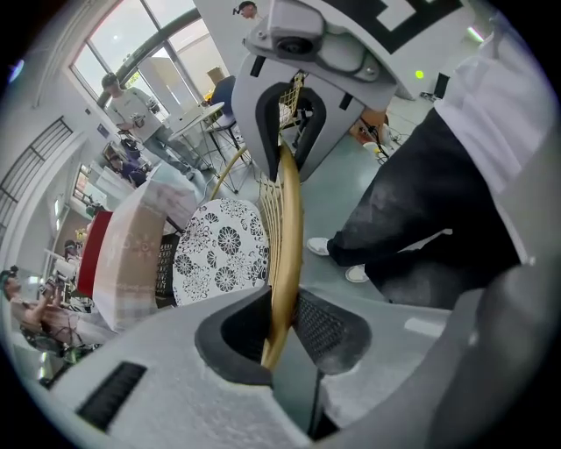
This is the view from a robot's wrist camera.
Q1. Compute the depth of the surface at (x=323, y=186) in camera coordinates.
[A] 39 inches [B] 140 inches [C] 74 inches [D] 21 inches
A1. [A] 39 inches

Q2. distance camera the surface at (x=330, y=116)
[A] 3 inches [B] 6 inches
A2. [A] 3 inches

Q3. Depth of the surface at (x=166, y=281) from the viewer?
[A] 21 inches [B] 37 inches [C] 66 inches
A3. [A] 21 inches

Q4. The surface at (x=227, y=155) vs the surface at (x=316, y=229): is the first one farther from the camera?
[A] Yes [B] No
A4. [A] Yes

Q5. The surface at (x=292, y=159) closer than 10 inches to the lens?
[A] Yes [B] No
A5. [A] Yes

